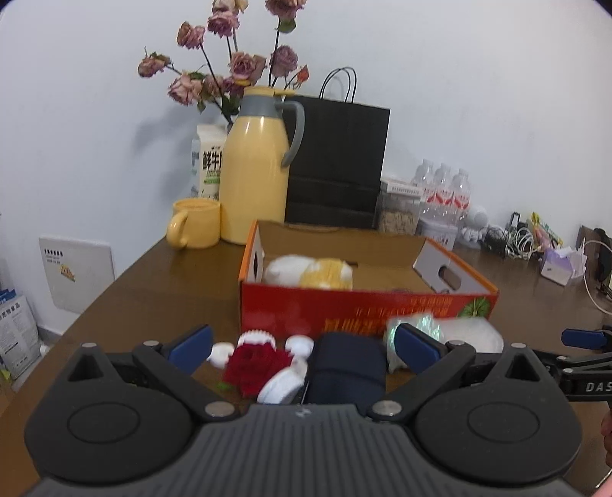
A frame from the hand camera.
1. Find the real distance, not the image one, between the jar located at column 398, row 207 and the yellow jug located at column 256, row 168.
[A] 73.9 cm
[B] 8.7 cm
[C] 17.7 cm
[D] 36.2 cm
[D] 36.2 cm
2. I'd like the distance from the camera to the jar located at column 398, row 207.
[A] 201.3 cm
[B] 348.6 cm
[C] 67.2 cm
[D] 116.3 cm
[C] 67.2 cm
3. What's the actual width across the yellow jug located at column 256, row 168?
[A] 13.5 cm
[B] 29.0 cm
[A] 13.5 cm
